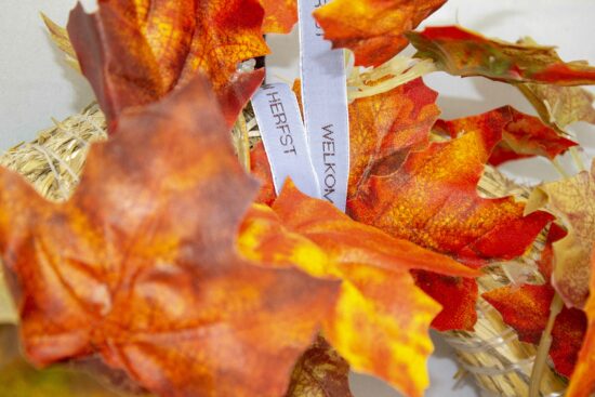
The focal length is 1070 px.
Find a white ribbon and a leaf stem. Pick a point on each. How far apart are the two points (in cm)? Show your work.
White ribbon: at (285, 137), depth ≈ 37.1 cm
Leaf stem: at (242, 142), depth ≈ 36.8 cm
Offset across the image ≈ 1.5 cm
Depth offset = 37.1 - 36.8 = 0.3 cm
Distance = √(offset across the image² + depth offset²) = √(1.5² + 0.3²) = 1.5 cm
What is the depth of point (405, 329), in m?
0.289
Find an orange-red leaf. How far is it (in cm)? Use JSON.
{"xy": [449, 213], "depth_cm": 36.6}
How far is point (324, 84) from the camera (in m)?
0.376
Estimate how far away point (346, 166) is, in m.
0.375
